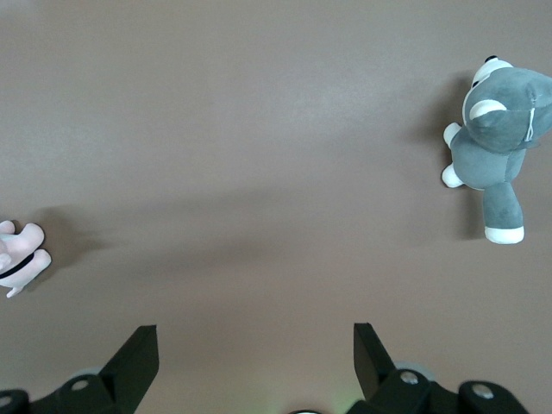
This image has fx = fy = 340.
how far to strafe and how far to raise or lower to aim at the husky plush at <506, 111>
Shift 310 mm to the right and 153 mm up.
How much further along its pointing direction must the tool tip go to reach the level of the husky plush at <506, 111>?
282 mm.
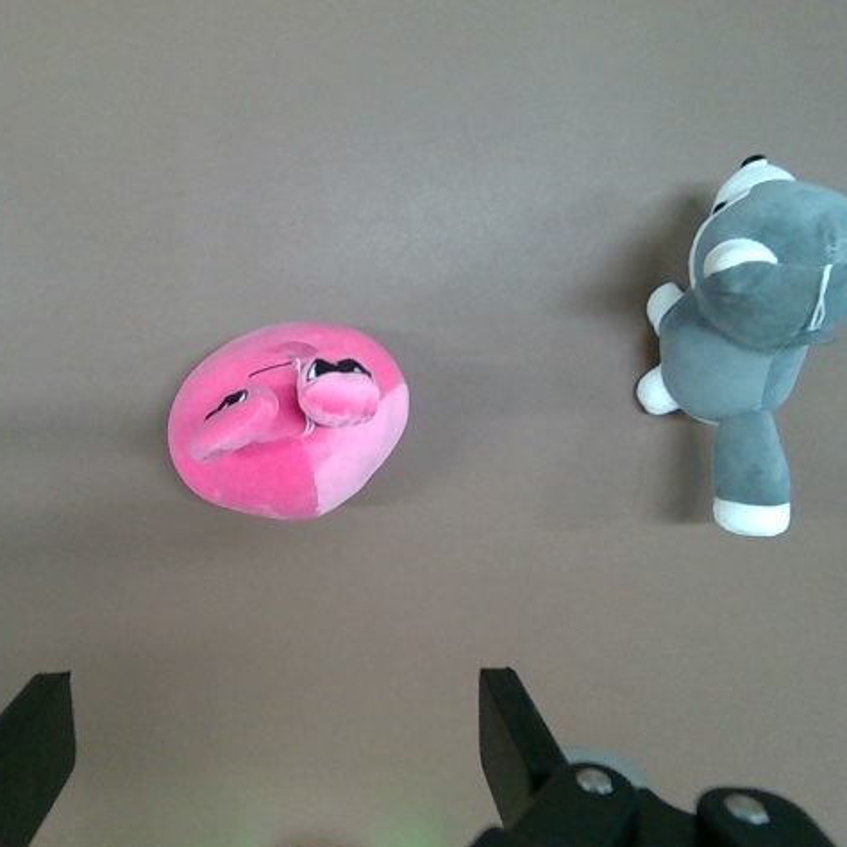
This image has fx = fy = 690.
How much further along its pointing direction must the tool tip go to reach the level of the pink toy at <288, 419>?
295 mm.
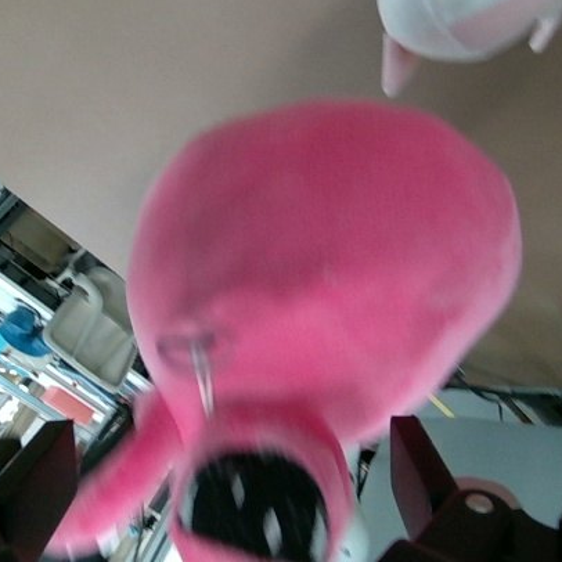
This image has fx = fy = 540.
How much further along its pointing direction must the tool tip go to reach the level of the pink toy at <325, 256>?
71 mm.
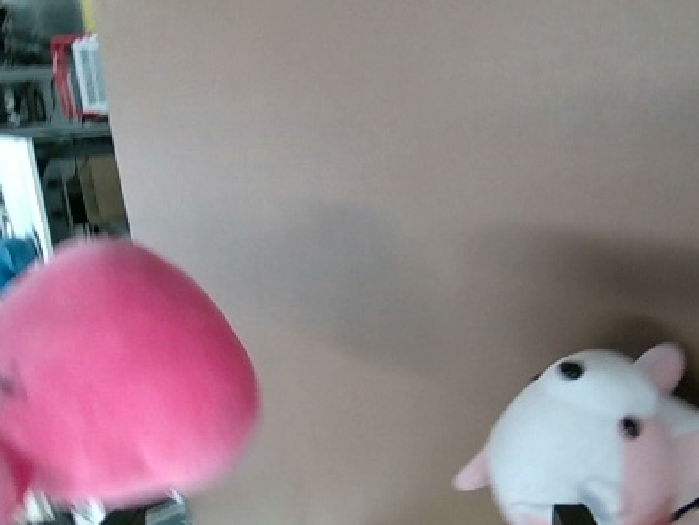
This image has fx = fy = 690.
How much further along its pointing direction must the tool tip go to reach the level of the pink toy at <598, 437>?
177 mm.
